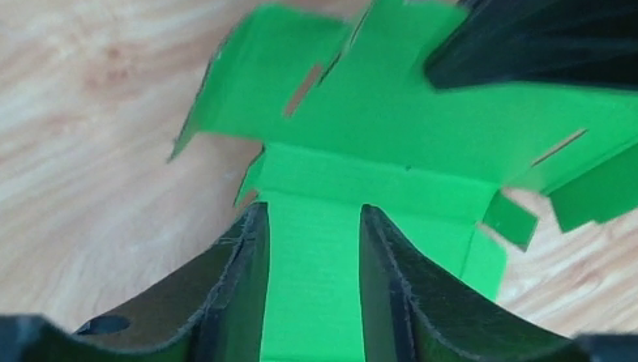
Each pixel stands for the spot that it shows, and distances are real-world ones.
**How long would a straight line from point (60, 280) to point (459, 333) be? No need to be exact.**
25 centimeters.

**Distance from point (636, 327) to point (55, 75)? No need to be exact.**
35 centimeters.

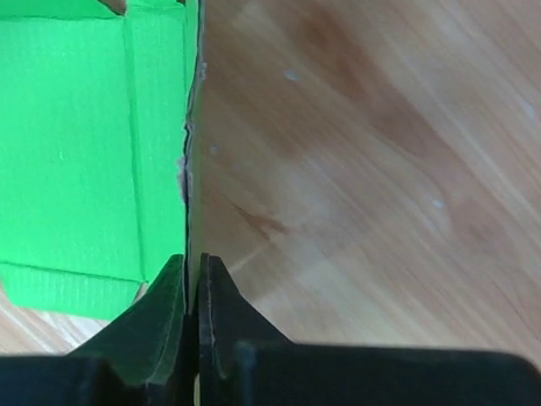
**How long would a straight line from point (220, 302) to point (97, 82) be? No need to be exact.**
12 centimeters.

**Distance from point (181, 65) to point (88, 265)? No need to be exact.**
10 centimeters.

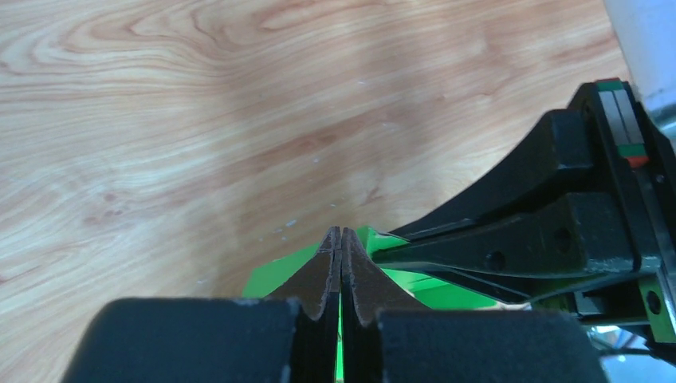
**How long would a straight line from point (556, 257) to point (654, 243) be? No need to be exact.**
2 centimeters.

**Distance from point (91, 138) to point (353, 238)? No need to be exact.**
19 centimeters.

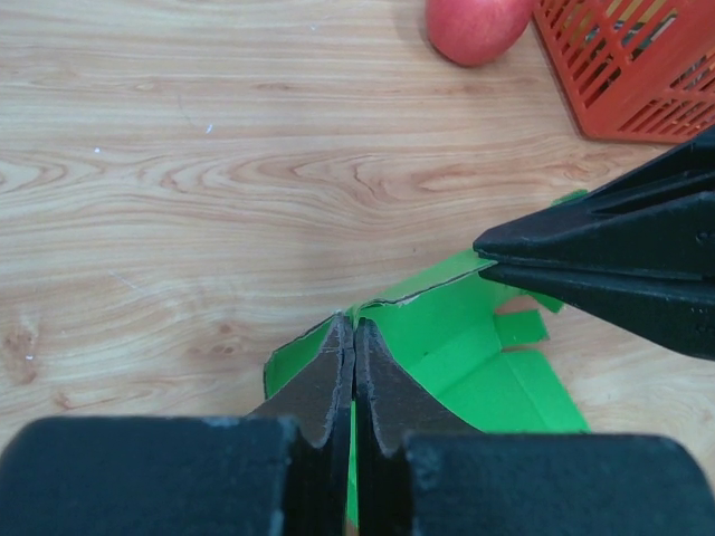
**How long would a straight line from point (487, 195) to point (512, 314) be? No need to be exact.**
10 centimeters.

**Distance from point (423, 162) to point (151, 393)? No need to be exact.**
22 centimeters.

